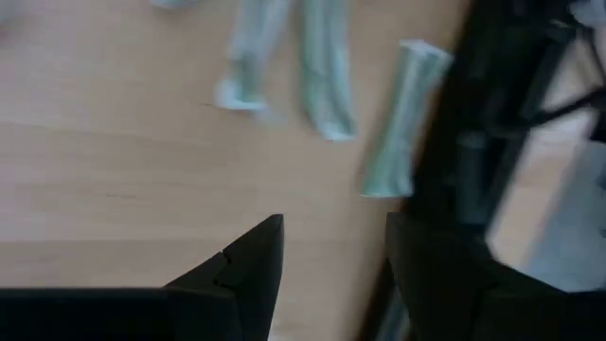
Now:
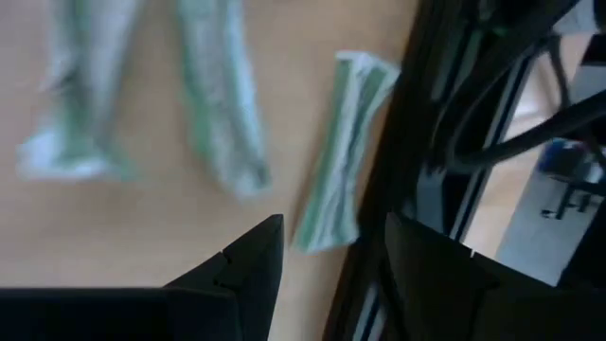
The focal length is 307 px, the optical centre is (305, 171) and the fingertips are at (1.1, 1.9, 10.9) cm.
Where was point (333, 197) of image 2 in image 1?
[391, 156]
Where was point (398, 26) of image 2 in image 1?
[449, 22]
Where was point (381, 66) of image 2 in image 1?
[433, 53]
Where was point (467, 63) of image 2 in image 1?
[505, 51]
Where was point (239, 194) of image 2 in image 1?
[330, 139]
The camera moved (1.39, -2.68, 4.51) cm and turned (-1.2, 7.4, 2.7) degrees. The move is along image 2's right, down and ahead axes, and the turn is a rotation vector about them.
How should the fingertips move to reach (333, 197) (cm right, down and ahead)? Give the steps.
In image 1: (391, 156)
Lens distortion: small
Corrected for the turn = (391, 156) rotated by (1.2, -7.4, -2.7) degrees = (349, 147)
Parallax in y = 147 − 197 = -50 px
Pixels from centre = 147 − 171 = -24 px
Depth = (focal length × move down − pixels from centre × move ahead) / parallax = (307 × (-2.68) − (-24) × 4.51) / (-50) = (-822.76 − (-108.24)) / (-50) = -714.52 / (-50) = 14.3 cm
Right of the camera = (x − centre x) × depth / focal length = (333 − 305) × 14.3 / 307 = 1.3 cm
Down from the camera = (y − centre y) × depth / focal length = (197 − 171) × 14.3 / 307 = 1.2 cm
Offset = (right, down, depth) − fingertips = (1.3, 1.2, 14.3) − (1.1, 1.9, 10.9) = (0.2, -0.7, 3.4) cm
If I closed now, would that point be between the fingertips? no
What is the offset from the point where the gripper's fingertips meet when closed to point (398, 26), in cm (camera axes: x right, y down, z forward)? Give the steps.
In image 1: (449, 22)
Lens distortion: small
Corrected for the turn = (449, 22) rotated by (1.2, -7.4, -2.7) degrees = (397, 16)
Parallax in y = 16 − 26 = -10 px
Pixels from centre = 16 − 171 = -155 px
Depth = (focal length × move down − pixels from centre × move ahead) / parallax = (307 × (-2.68) − (-155) × 4.51) / (-10) = (-822.76 − (-699.05)) / (-10) = -123.71 / (-10) = 12.4 cm
Right of the camera = (x − centre x) × depth / focal length = (398 − 305) × 12.4 / 307 = 3.8 cm
Down from the camera = (y − centre y) × depth / focal length = (26 − 171) × 12.4 / 307 = -5.9 cm
Offset = (right, down, depth) − fingertips = (3.8, -5.9, 12.4) − (1.1, 1.9, 10.9) = (2.7, -7.8, 1.5) cm
If I closed now, would that point be between the fingertips? no
